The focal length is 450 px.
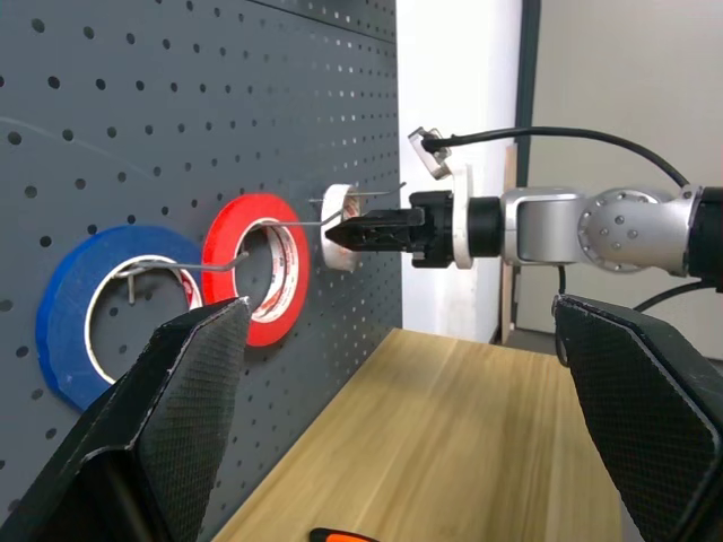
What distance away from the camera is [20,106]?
7.81 inches

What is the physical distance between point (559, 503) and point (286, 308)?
0.902 ft

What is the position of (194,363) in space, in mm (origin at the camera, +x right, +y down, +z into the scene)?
(-27, 15, 74)

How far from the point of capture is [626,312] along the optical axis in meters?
0.08

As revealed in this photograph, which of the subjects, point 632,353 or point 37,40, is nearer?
point 632,353

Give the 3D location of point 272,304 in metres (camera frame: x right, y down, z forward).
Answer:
(-0.068, 0.025, 0.355)

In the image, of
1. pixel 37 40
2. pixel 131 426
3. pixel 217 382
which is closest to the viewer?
pixel 131 426

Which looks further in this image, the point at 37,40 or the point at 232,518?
the point at 232,518

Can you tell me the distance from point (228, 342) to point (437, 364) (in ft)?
1.63

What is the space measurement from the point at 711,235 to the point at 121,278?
1.154ft

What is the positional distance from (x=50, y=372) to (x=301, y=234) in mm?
204

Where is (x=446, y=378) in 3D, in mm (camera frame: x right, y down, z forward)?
(107, 127, 532)

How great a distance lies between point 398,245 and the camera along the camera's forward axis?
1.235 ft

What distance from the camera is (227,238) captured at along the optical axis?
29.2 centimetres

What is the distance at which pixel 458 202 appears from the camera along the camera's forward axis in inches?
13.93

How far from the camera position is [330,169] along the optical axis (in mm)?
452

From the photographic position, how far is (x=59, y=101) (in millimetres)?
213

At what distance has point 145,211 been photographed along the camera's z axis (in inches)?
10.28

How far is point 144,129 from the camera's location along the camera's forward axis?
256mm

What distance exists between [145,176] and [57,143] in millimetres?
51

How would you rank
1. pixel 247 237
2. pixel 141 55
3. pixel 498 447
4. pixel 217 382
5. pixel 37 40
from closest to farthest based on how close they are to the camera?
pixel 217 382 → pixel 37 40 → pixel 141 55 → pixel 247 237 → pixel 498 447

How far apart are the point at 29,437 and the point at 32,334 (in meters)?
0.05

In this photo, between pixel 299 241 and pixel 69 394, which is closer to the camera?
pixel 69 394
